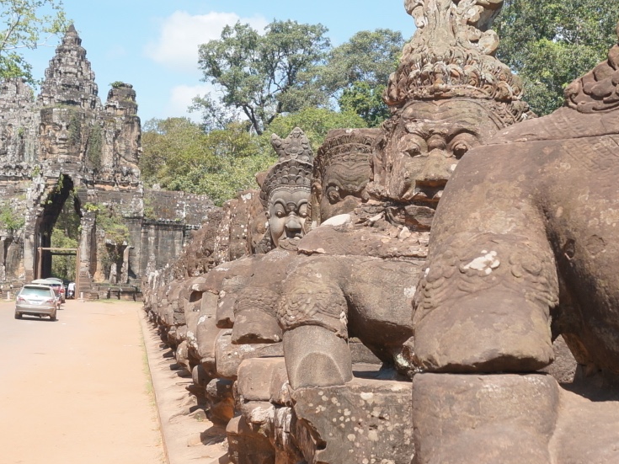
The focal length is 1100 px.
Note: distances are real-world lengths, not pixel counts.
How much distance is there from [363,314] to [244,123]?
55599 millimetres

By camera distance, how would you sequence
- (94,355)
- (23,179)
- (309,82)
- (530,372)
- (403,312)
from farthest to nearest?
(309,82) → (23,179) → (94,355) → (403,312) → (530,372)

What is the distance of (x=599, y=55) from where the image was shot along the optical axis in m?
18.8

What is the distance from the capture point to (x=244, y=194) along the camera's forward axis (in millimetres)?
12061

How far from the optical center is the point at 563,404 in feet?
7.40

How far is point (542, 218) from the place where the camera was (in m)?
2.41

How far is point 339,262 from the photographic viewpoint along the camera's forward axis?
4490 mm

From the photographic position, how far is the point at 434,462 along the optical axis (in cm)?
205

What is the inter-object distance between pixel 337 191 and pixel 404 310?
151 cm

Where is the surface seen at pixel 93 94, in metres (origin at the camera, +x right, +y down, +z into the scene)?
(-8.91, -5.68, 45.70)

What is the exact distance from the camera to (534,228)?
2398 mm

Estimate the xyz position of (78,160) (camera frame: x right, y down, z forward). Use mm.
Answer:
(-9141, -2839, 43821)

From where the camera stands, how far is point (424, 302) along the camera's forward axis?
2.38m

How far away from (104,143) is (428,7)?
40561 millimetres

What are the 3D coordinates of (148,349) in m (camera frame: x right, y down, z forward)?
(-3.06, 2.26, 21.04)

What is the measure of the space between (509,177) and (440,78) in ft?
8.48

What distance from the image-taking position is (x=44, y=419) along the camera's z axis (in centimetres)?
1229

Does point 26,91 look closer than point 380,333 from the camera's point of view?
No

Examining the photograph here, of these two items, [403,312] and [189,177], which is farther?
[189,177]

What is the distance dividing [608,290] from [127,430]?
10102 millimetres

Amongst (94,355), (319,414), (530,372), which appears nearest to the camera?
(530,372)

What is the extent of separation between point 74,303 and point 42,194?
14.6ft

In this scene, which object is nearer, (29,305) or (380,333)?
(380,333)
